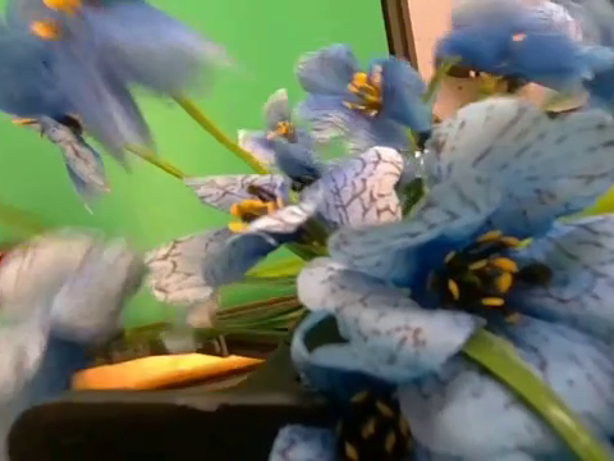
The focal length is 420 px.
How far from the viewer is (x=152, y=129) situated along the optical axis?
34.6 centimetres

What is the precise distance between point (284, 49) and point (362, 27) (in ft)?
0.251

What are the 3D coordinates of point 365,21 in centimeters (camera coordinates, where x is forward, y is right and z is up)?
(38.1, 5.3, 19.1)

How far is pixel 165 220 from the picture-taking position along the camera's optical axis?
35.2cm

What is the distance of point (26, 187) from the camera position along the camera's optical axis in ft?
1.070

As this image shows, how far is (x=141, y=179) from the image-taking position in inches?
13.61

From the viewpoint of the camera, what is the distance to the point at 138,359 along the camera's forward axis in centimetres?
33.3

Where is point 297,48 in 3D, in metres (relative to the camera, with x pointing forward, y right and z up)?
(0.369, -0.009, 0.162)

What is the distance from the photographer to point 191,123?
1.161ft

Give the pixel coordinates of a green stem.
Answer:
[518,383]

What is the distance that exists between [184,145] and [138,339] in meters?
0.168

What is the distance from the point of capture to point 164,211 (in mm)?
351

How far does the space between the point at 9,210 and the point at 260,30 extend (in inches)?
10.16

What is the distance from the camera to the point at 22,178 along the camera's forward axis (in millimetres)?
325
